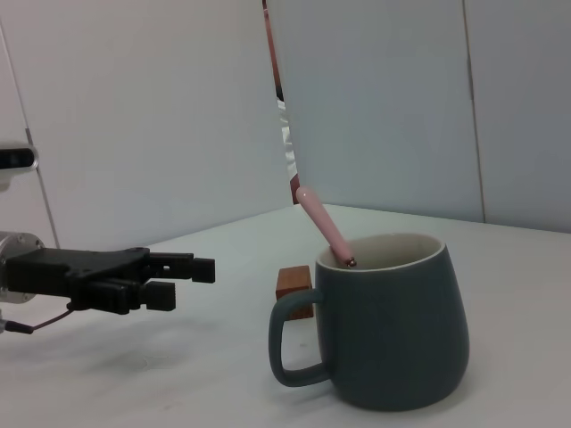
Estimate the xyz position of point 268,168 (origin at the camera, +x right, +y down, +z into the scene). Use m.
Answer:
(-0.042, -0.083, 0.971)

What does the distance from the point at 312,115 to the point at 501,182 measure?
373 millimetres

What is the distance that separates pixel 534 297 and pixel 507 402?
0.16m

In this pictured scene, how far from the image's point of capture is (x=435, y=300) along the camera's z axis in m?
0.31

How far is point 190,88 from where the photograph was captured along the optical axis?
2.891 feet

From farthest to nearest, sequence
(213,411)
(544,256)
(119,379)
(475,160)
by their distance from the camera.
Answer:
(475,160) > (544,256) > (119,379) > (213,411)

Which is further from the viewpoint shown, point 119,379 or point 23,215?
point 23,215

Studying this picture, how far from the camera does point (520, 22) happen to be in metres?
0.57

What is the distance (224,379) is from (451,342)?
16.8 cm

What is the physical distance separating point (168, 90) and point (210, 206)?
20.2 centimetres

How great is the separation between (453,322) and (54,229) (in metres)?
0.67

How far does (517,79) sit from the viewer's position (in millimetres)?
597

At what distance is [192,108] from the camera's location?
0.89m

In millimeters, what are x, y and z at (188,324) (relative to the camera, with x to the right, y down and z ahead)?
(-97, 103, 511)

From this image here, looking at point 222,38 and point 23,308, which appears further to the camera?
point 222,38

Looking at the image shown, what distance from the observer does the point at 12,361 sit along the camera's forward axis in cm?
48.9

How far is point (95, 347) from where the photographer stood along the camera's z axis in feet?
1.61

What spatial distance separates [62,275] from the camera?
0.41 m

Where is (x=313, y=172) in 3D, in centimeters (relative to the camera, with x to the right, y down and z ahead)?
(4.0, -7.7, 97.5)

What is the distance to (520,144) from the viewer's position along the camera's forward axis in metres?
0.62

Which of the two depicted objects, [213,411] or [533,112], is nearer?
[213,411]

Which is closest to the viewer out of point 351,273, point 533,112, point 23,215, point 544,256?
point 351,273

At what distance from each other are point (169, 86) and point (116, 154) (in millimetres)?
139
